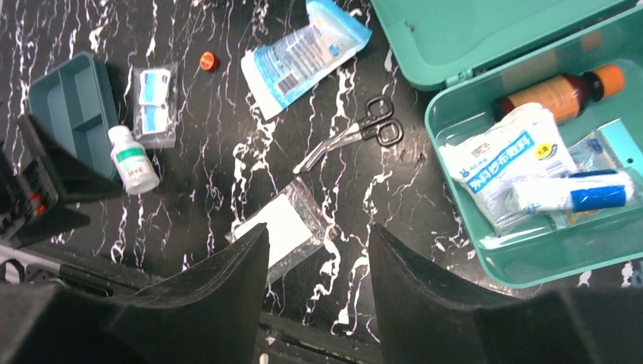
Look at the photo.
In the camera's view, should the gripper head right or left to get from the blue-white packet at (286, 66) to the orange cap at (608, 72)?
right
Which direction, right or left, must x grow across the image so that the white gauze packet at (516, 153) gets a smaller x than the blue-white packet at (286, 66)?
left
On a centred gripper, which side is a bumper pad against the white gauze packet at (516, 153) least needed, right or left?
left
